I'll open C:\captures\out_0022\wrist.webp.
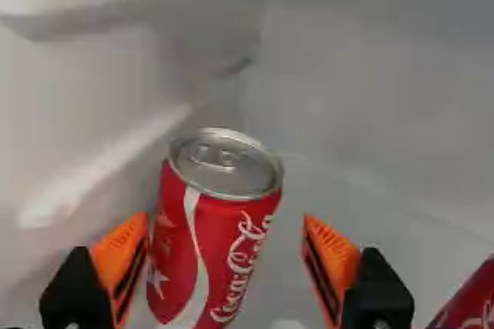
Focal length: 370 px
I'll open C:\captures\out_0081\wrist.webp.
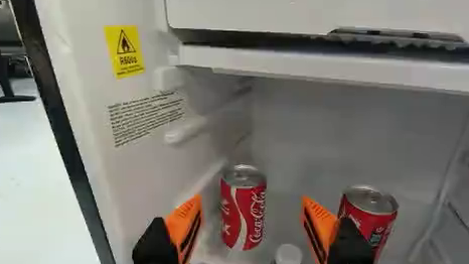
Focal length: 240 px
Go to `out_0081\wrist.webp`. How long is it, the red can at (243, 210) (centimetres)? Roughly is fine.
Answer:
11 centimeters
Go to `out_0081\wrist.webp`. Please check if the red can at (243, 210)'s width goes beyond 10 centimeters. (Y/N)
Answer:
N
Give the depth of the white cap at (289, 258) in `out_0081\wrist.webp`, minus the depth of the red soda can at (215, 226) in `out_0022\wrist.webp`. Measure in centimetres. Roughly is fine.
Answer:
20 centimeters
